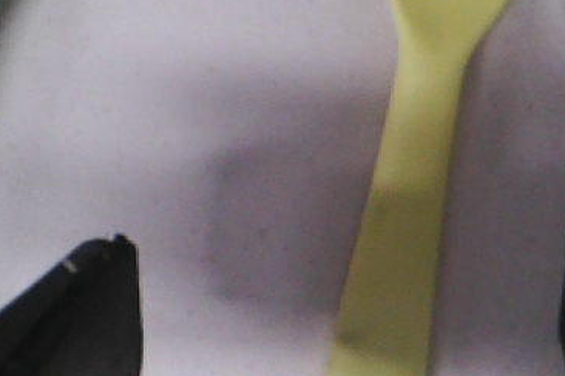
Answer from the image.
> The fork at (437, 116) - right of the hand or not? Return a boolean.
True
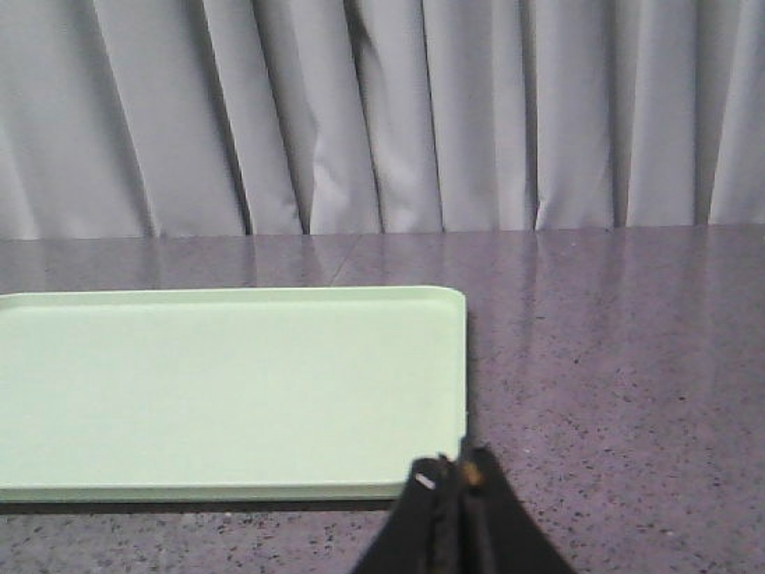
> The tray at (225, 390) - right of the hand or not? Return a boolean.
False
